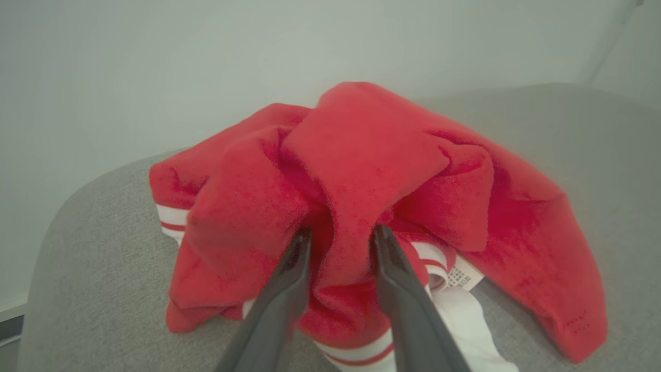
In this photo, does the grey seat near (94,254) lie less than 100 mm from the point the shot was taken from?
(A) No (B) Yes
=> (A) No
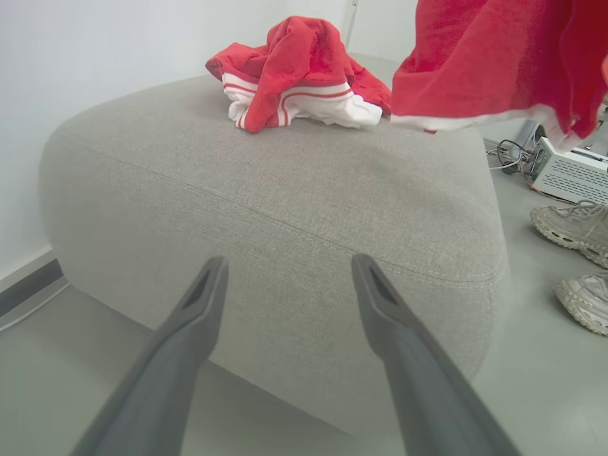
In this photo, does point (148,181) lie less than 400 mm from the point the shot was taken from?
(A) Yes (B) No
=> (A) Yes
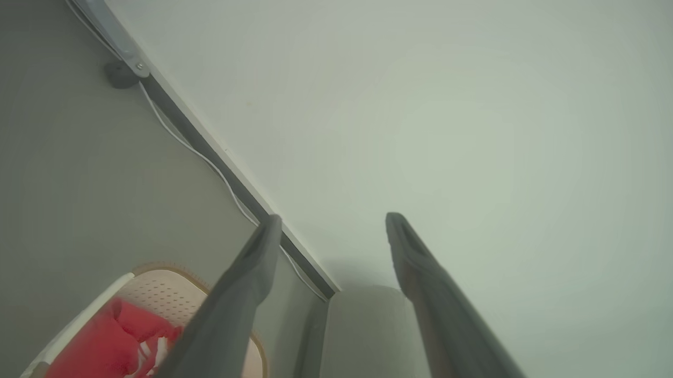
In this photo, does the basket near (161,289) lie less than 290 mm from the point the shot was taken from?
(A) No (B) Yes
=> (A) No
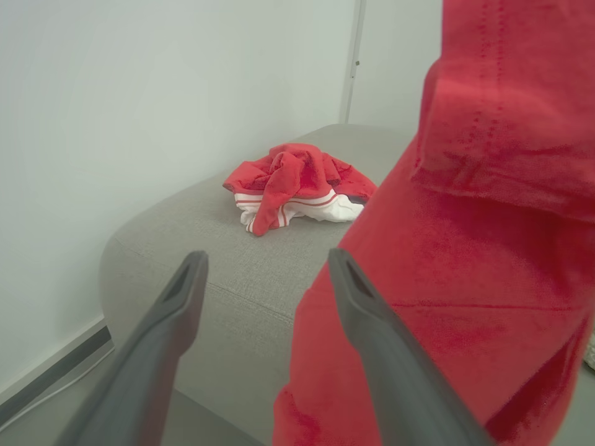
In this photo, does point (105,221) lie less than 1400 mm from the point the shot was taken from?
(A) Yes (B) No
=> (A) Yes
